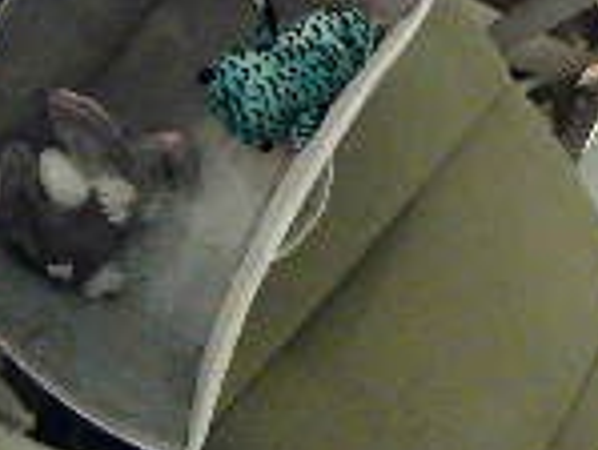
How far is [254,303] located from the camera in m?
0.319

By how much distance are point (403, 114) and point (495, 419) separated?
1.573ft

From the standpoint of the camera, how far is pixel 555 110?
3.581 metres

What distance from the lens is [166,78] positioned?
285 mm

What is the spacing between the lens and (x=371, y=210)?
13.16 inches

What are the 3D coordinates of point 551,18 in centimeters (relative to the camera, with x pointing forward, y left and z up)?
(261.9, -341.4, 307.1)

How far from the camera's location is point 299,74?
0.730ft

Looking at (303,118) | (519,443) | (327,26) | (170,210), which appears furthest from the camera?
(519,443)

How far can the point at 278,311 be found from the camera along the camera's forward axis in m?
0.322

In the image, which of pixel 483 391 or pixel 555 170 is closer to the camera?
pixel 483 391

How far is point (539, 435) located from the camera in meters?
0.377

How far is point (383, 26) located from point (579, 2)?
193.19 inches

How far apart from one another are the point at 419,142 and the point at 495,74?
0.669 ft

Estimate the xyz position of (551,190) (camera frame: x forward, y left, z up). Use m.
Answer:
(0.379, -0.415, 0.047)

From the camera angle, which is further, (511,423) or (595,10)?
(595,10)

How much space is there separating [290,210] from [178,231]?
18.0cm

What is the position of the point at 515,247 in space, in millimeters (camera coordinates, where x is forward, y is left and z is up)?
(366, -310, -44)

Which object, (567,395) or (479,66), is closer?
(479,66)

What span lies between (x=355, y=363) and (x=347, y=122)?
0.278m

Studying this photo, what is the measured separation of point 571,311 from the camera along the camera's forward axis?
1.269ft

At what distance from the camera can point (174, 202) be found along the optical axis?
11.51 inches

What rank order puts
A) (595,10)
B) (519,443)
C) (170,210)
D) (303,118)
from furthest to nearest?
(595,10)
(519,443)
(170,210)
(303,118)
